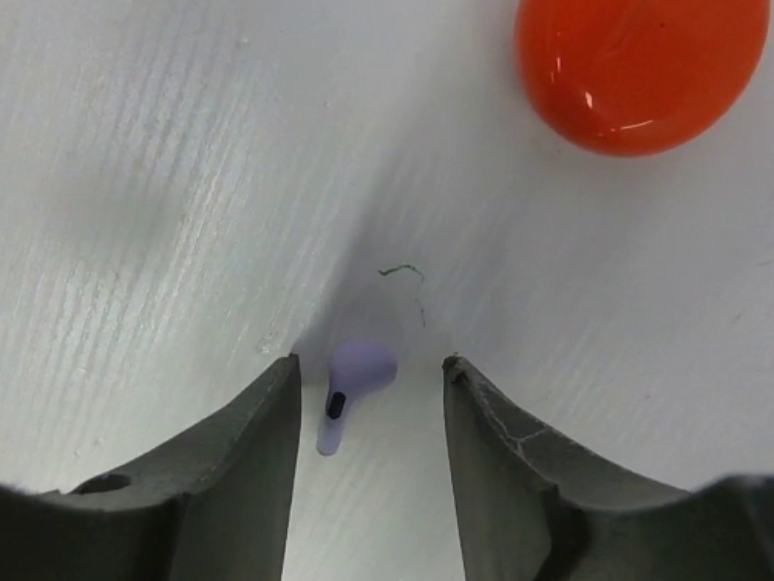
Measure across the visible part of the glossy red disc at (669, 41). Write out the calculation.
Physical span: about 4.8 cm
Opposite edges: (515, 41), (763, 41)
Span in the image = 763 - 515 = 248 px
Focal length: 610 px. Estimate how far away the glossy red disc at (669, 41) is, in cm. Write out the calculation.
Depth = focal length * physical span / span in the image = 610 * 4.8 / 248 = 11.8 cm
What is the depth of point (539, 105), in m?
0.125
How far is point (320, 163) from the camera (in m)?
0.137
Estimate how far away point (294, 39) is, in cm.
13.0
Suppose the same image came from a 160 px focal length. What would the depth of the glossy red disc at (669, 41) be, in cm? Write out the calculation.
Depth = focal length * physical span / span in the image = 160 * 4.8 / 248 = 3.1 cm
